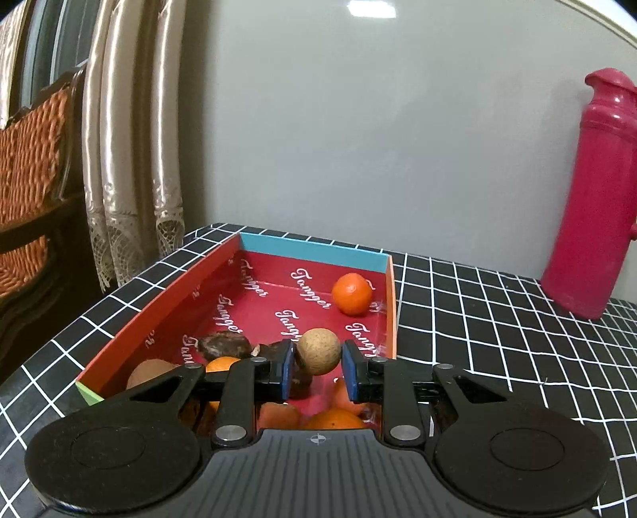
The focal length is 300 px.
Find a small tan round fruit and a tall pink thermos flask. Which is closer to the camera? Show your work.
Small tan round fruit: at (319, 346), depth ≈ 12.9 cm
Tall pink thermos flask: at (571, 277), depth ≈ 31.3 cm
Comparison: 12.9 < 31.3
Closer: small tan round fruit
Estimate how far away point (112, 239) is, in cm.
45.0
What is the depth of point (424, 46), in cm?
33.5
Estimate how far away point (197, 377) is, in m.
0.083
